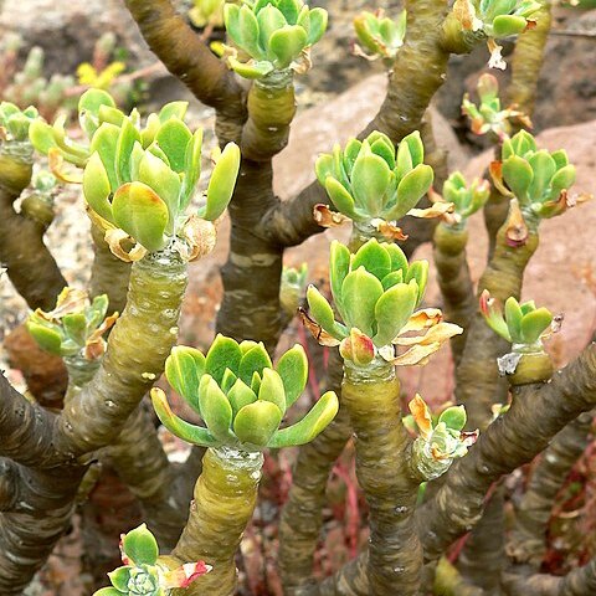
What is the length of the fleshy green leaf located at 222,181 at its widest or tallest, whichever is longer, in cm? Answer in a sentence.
The actual length of the fleshy green leaf located at 222,181 is close to 2.4 cm.

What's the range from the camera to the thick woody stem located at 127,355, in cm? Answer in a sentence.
From the lens, the thick woody stem located at 127,355 is about 45.5 cm away.

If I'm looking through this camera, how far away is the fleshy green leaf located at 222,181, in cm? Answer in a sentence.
The range from the camera to the fleshy green leaf located at 222,181 is 42.0 cm.

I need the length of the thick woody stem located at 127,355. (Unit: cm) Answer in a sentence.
End to end, the thick woody stem located at 127,355 spans about 7.4 cm.

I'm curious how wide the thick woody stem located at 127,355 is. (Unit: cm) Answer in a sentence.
The true width of the thick woody stem located at 127,355 is 1.8 cm.

